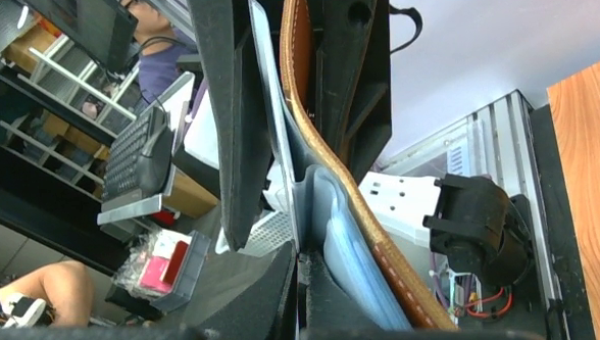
| point (152, 223) vs point (467, 3) depth delta | 374.4 cm. |
| depth to point (575, 322) | 42.6 cm. |
| depth reading for point (246, 12) | 16.4 cm. |
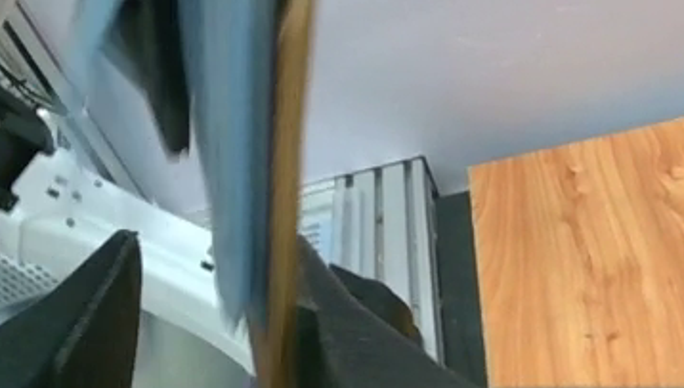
| point (71, 184) vs point (35, 356) depth delta | 40.5 cm. |
| depth to point (683, 125) | 72.9 cm. |
| depth reading for point (195, 215) | 86.9 cm. |
